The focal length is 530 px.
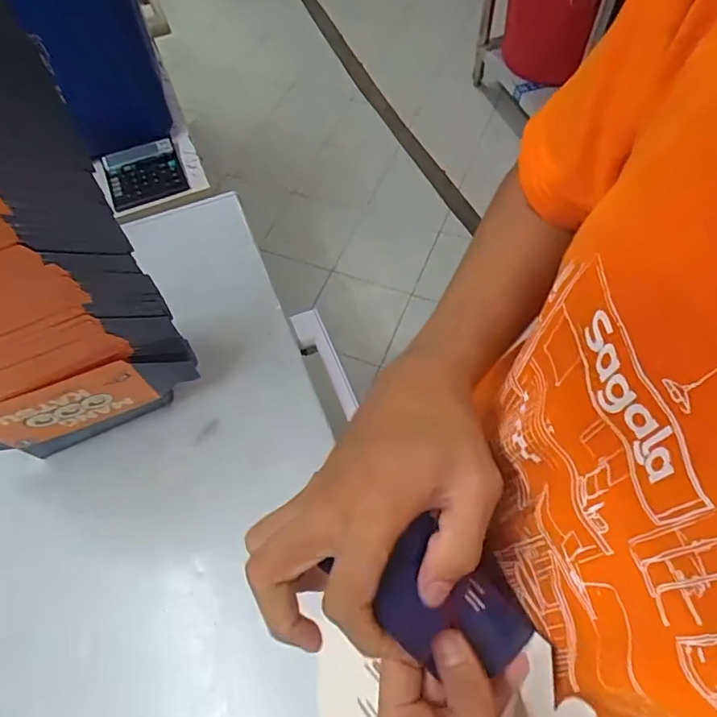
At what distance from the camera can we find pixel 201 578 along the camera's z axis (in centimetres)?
60.1

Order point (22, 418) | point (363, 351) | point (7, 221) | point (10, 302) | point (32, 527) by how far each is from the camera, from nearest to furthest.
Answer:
point (7, 221)
point (10, 302)
point (22, 418)
point (32, 527)
point (363, 351)

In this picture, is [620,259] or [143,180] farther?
[143,180]

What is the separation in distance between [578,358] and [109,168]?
0.877 m

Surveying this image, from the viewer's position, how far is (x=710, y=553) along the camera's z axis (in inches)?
7.63

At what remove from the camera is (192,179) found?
90.5 centimetres

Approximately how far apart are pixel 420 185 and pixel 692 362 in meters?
1.943

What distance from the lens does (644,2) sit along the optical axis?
0.855 feet

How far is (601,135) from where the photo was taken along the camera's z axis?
30.4 cm

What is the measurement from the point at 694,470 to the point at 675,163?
11.9 cm

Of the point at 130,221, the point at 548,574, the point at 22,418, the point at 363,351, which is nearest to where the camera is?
the point at 548,574

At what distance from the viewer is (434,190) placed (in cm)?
201.4

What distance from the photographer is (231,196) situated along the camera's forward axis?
88.8 cm

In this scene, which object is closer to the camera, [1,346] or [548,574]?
[548,574]

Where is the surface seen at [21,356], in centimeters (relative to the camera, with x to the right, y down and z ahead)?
(-29.9, -0.2, 46.9)

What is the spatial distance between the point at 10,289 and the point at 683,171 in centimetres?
43.9

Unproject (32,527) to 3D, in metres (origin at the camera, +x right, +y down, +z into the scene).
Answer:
(-0.389, 0.201, 0.632)

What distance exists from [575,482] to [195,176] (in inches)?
33.20

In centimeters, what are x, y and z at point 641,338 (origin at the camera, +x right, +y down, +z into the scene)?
(11.3, -0.8, 21.2)

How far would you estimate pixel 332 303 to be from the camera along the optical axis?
5.571ft

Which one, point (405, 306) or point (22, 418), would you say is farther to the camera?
point (405, 306)

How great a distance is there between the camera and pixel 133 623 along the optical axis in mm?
592

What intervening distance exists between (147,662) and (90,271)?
16.46 inches
